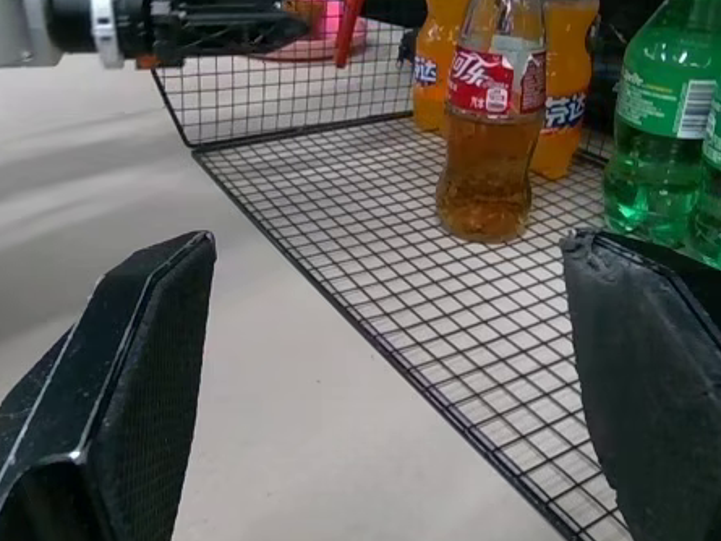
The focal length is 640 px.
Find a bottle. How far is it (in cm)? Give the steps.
Location: (491, 114)
Edges: (449, 75), (544, 85)
Apparent span = sqrt((544 - 449)**2 + (85 - 75)**2) = 96 px
Actual span ~ 5.2 cm
Distance from the camera = focal length * actual span / apparent span = 640 * 5.2 / 96 = 34.7 cm
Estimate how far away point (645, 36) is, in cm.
34.6
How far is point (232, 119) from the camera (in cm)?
54.5
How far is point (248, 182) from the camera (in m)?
0.434
